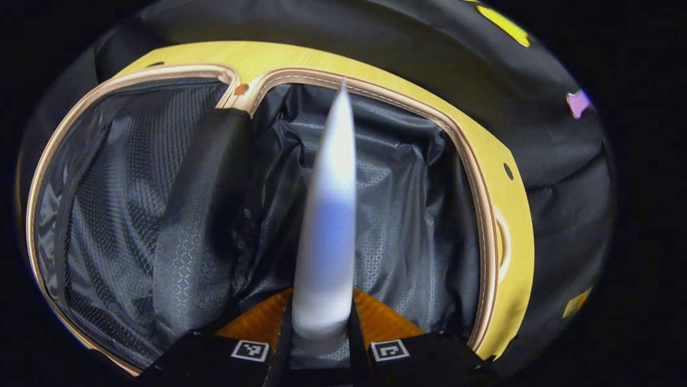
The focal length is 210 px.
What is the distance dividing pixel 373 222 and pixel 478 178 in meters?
0.113

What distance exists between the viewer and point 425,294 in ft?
0.519

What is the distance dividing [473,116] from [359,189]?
1.539 feet

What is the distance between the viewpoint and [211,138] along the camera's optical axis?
91 mm

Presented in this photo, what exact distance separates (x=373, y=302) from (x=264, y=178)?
126 mm

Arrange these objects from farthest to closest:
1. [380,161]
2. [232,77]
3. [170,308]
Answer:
[380,161]
[232,77]
[170,308]

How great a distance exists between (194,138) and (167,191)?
0.040 m

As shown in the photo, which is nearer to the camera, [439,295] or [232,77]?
[232,77]

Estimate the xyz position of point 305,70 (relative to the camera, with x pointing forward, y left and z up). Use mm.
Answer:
(140, 29, 120)

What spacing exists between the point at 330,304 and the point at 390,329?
36mm

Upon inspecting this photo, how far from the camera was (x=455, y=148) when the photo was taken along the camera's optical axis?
0.189m

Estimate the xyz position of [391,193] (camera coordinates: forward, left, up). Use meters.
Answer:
(0.195, -0.047, 0.001)

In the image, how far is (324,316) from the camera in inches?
3.49

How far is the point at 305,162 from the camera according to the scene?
17.0cm

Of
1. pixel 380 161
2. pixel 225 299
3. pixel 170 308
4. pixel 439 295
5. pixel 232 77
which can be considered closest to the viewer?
pixel 170 308

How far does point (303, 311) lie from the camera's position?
0.090 metres

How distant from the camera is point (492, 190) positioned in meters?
0.313

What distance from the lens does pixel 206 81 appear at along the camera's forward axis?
11.5cm

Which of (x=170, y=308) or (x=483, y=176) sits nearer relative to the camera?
(x=170, y=308)

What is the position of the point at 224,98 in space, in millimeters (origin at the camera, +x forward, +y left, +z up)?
(107, 79, 78)

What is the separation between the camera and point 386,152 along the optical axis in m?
0.216

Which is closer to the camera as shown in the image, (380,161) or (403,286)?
(403,286)

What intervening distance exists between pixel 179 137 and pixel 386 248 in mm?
195
